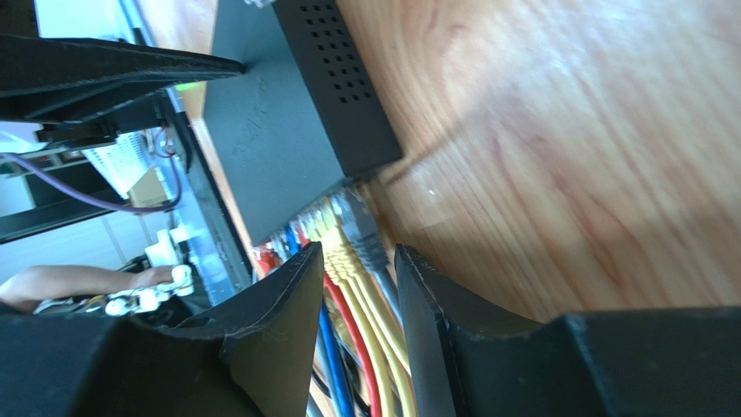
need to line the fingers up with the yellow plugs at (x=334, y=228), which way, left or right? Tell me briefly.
Left for the yellow plugs at (x=334, y=228).
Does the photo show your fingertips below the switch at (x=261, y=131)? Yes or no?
Yes.
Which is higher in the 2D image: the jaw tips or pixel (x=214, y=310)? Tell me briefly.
The jaw tips are higher in the 2D image.
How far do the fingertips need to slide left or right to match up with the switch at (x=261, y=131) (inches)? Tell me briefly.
That's 1.8 inches left.
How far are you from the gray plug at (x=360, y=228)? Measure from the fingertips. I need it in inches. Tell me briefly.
The gap is 0.4 inches.
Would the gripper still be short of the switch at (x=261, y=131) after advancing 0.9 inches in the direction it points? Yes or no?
yes
